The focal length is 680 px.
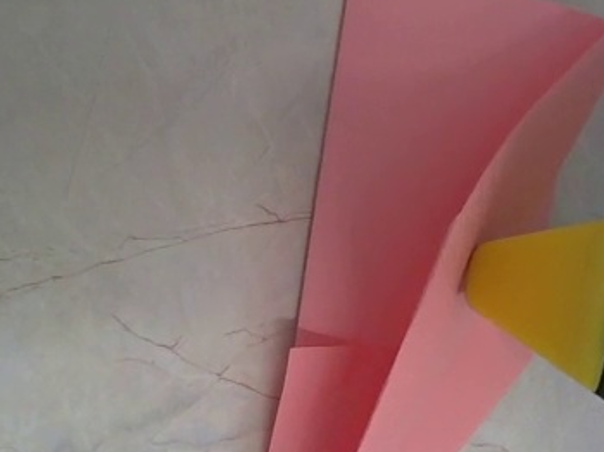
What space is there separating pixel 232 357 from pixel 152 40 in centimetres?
7.4

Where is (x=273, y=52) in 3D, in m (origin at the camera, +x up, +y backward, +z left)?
(0.040, -0.160, 0.007)

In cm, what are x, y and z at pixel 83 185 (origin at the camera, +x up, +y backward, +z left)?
(0.8, -13.8, 4.4)

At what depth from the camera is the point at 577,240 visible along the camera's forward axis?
0.136 metres

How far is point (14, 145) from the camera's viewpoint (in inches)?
5.11

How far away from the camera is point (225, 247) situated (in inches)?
6.20

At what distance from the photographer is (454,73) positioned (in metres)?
0.192

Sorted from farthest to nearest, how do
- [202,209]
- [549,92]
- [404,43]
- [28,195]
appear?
[549,92] → [404,43] → [202,209] → [28,195]

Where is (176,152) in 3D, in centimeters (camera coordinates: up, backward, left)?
(1.6, -14.9, 2.7)

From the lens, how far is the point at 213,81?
0.498 ft

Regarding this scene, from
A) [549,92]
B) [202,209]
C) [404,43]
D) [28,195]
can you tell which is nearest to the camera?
[28,195]

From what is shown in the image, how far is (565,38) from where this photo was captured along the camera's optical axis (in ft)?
0.710

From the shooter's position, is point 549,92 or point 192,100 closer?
point 192,100

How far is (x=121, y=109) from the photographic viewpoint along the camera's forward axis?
141mm

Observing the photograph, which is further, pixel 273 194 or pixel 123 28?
pixel 273 194

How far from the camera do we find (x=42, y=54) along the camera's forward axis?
13.1cm

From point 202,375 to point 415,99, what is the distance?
3.62 inches

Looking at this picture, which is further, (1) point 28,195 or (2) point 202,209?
(2) point 202,209

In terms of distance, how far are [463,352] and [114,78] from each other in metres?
0.125

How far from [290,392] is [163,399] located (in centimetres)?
3.5

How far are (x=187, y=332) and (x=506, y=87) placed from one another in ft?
0.394

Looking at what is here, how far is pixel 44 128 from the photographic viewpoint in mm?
133

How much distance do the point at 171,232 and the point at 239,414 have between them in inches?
1.93
